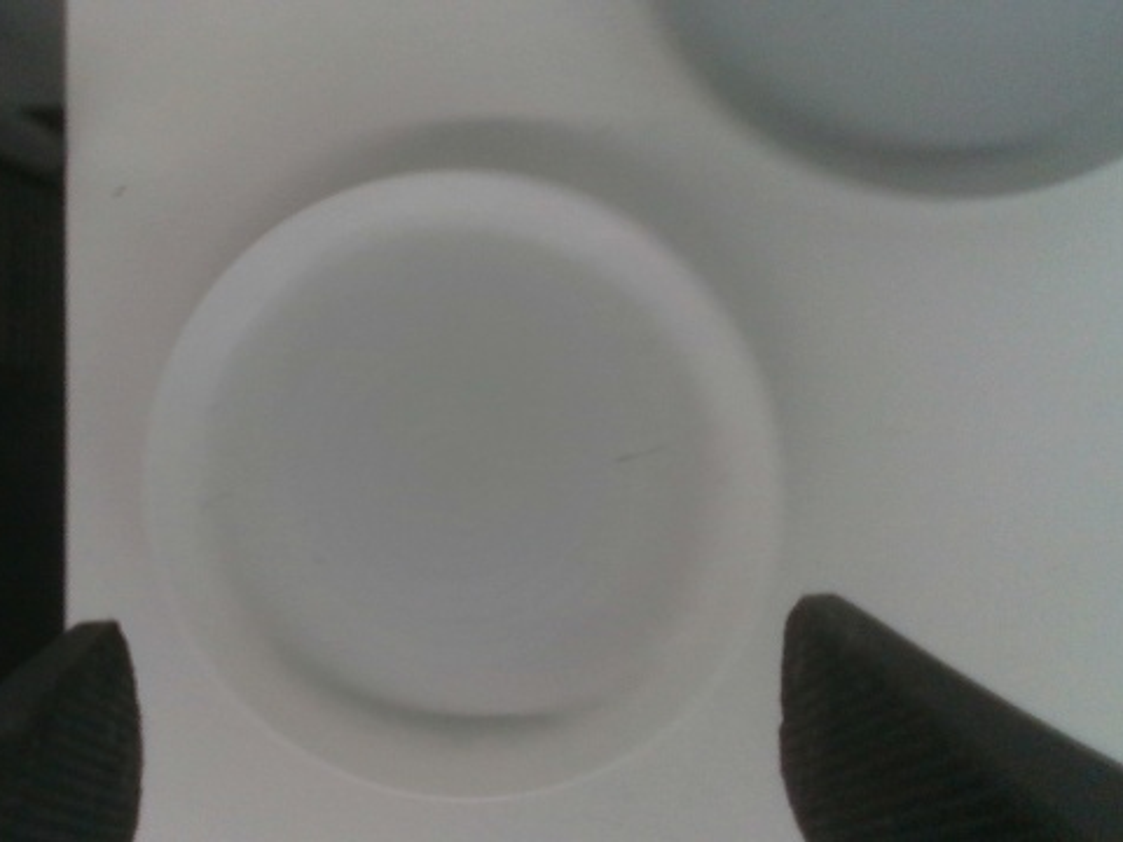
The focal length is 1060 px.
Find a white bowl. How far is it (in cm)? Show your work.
Pixel: (469, 445)
Opposite edges: (234, 265), (692, 701)
Size in the image = sqrt((692 - 234)^2 + (701 - 265)^2) = 632 px
True size ≈ 19.5 cm
Distance from the camera = focal length * true size / size in the image = 1060 * 19.5 / 632 = 32.7 cm
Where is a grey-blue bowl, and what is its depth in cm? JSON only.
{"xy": [922, 85], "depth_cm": 32.3}
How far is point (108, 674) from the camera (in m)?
0.109
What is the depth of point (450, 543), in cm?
33.1
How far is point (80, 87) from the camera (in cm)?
35.1
